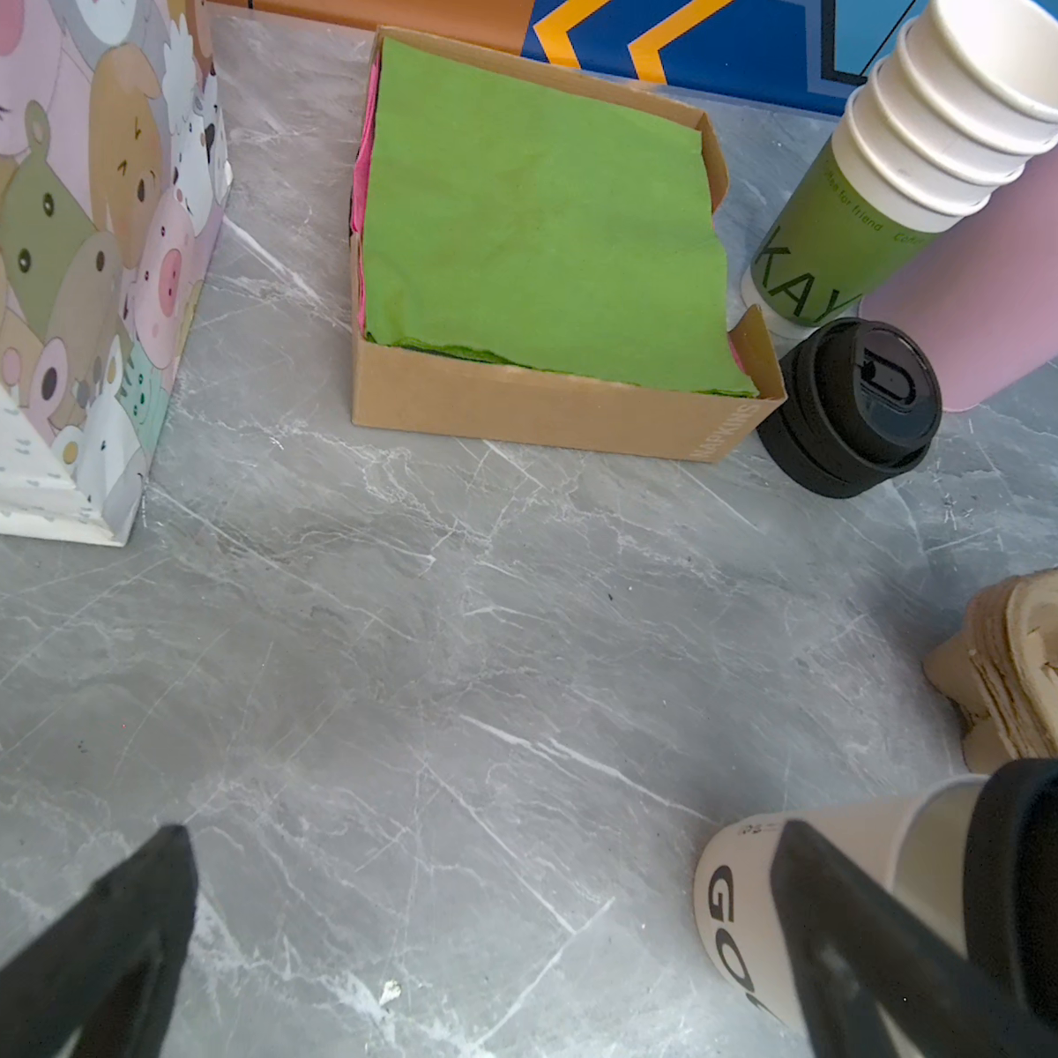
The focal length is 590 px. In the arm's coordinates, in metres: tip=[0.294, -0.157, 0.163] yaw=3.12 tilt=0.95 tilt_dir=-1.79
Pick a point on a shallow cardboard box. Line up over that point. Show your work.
Shallow cardboard box: at (417, 391)
Where the gripper would land: (384, 841)
Offset right in the picture ≈ -0.004 m
Offset up in the picture ≈ 0.169 m
Picture right, in the arm's axes = (cos(yaw), sin(yaw)) = (cos(3.12), sin(3.12)) = (-1.000, 0.022)
Picture up, in the arm's axes = (-sin(yaw), cos(yaw)) = (-0.022, -1.000)
Move = offset right · picture right + offset up · picture up = -0.004 · (-1.000, 0.022) + 0.169 · (-0.022, -1.000) = (0.000, -0.169) m
Target = tip + move = (0.294, -0.157) + (0.000, -0.169) = (0.294, -0.326) m
Length of the move = √(0.000² + (-0.169)²) = 0.169 m
Already lined up (within 0.02 m)? 0.169 ≥ 0.02, so no
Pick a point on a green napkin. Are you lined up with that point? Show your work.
Green napkin: at (540, 248)
Where the gripper would land: (384, 841)
Offset right in the picture ≈ 0.053 m
Offset up in the picture ≈ 0.251 m
Picture right, in the arm's axes = (cos(yaw), sin(yaw)) = (cos(3.12), sin(3.12)) = (-1.000, 0.022)
Picture up, in the arm's axes = (-sin(yaw), cos(yaw)) = (-0.022, -1.000)
Move = offset right · picture right + offset up · picture up = 0.053 · (-1.000, 0.022) + 0.251 · (-0.022, -1.000) = (-0.059, -0.250) m
Target = tip + move = (0.294, -0.157) + (-0.059, -0.250) = (0.235, -0.407) m
Length of the move = √((-0.059)² + (-0.250)²) = 0.257 m
Lined up (within 0.02 m)? 0.257 ≥ 0.02, so no
